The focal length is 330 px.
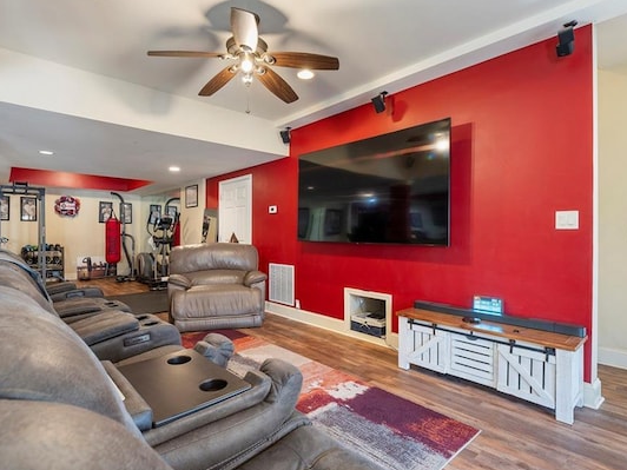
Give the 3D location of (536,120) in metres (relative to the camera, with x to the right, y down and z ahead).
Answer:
(1.72, -0.89, 2.68)

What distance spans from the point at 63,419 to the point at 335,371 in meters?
2.70

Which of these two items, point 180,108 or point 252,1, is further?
point 180,108

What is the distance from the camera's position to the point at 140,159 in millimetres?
4743

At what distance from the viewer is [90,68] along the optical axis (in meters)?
2.94

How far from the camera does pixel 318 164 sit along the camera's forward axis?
13.3ft

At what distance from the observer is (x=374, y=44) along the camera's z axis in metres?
2.73

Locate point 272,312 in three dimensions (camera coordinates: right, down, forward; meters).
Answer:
(-0.62, 1.16, 4.94)

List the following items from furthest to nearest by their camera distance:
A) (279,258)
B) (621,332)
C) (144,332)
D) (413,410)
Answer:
(279,258) > (621,332) > (413,410) > (144,332)

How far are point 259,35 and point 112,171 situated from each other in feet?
14.9

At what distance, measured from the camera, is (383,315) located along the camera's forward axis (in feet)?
12.7

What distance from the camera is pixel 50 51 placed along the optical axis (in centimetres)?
262

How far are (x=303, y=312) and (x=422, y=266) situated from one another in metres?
1.82

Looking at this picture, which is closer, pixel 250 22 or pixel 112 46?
pixel 250 22

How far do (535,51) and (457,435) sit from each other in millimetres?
2834

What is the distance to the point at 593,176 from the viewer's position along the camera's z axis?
2.44 m

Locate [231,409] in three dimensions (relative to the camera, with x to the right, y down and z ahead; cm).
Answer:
(-27, 57, 107)

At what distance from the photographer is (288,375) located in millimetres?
1217

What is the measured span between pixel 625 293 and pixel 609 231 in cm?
57

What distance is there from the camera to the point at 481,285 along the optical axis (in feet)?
9.69

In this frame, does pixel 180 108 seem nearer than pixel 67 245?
Yes

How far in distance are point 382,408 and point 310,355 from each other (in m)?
1.07

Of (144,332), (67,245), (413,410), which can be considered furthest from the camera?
(67,245)
